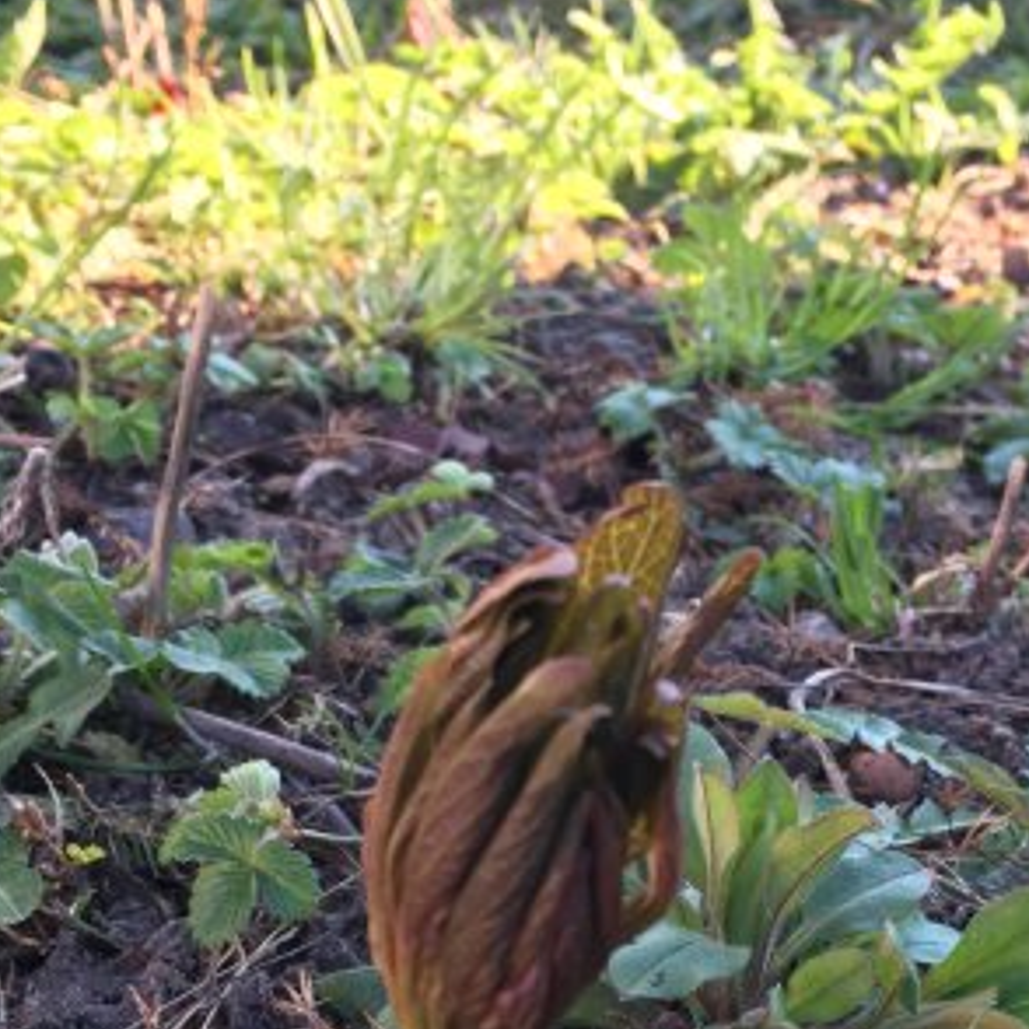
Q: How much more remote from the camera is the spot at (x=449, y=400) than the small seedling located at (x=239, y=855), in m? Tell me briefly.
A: The spot at (x=449, y=400) is farther by 0.244 metres.
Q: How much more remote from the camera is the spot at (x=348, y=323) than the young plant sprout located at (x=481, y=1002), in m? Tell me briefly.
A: The spot at (x=348, y=323) is farther by 0.466 metres.
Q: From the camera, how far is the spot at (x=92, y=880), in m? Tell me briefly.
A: About 0.594 metres.
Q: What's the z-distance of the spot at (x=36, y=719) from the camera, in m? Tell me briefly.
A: Close to 0.601 metres.
